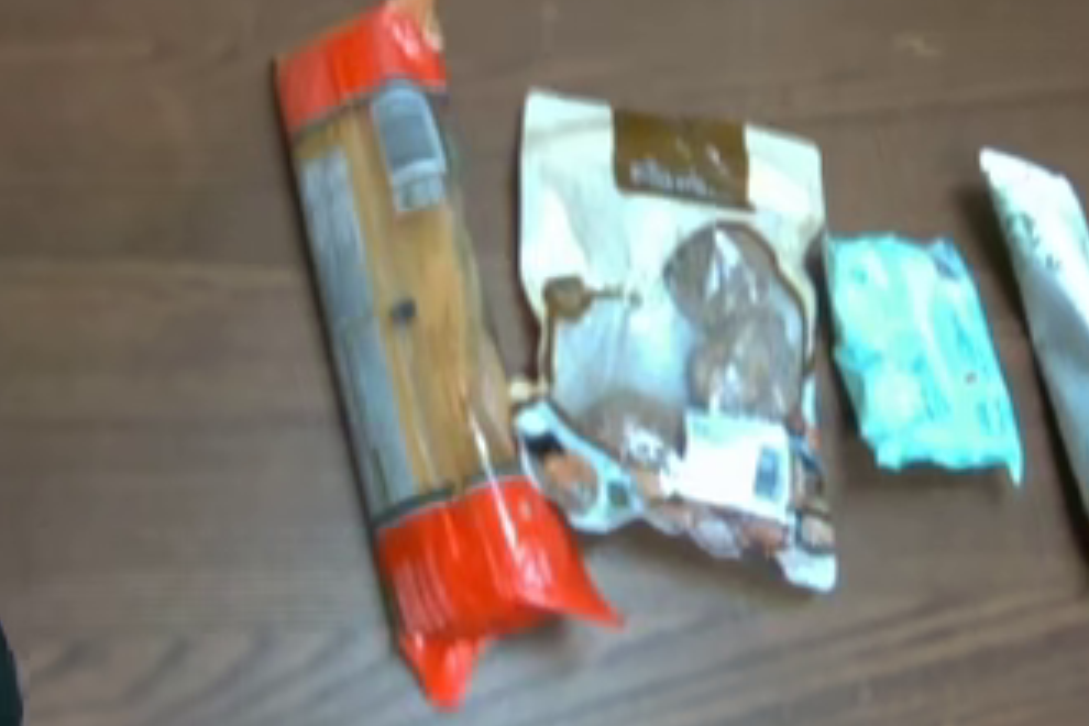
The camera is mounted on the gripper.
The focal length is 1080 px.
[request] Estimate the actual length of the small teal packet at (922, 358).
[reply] 0.118 m
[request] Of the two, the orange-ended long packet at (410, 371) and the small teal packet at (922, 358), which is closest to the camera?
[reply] the orange-ended long packet
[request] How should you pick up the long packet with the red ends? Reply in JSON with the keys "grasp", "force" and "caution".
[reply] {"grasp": "across the middle of its length", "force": "gentle", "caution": "the contents may be brittle, so avoid bending or squeezing it"}
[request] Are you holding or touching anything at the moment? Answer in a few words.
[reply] Nothing that can be seen.
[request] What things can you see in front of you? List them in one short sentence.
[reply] I can see a long clear packet with red ends, a cream and brown pouch, a small teal packet and part of a whitish packet, all on a brown wood-grain surface.
